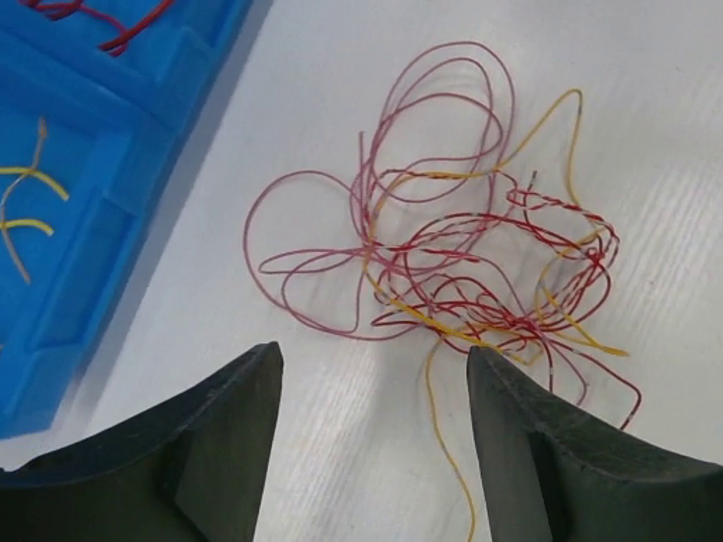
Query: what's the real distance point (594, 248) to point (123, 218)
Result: about 21.9 centimetres
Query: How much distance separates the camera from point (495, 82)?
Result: about 27.8 centimetres
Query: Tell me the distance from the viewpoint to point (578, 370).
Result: about 25.2 centimetres
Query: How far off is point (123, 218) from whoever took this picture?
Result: about 25.7 centimetres
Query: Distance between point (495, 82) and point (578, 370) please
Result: about 14.8 centimetres
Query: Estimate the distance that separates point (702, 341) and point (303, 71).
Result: about 23.8 centimetres
